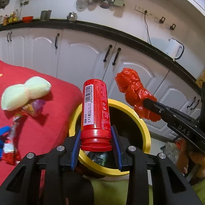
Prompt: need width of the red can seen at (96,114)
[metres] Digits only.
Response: 0.032

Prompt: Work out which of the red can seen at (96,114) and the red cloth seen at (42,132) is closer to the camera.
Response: red can

